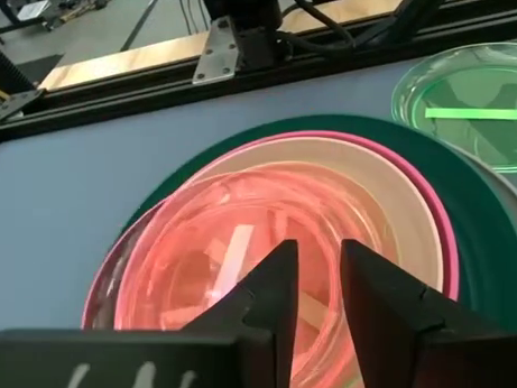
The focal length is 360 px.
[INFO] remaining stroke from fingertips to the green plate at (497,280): 6 centimeters.
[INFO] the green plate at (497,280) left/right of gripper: Right.
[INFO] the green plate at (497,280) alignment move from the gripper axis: 9 centimeters to the right and 4 centimeters down.
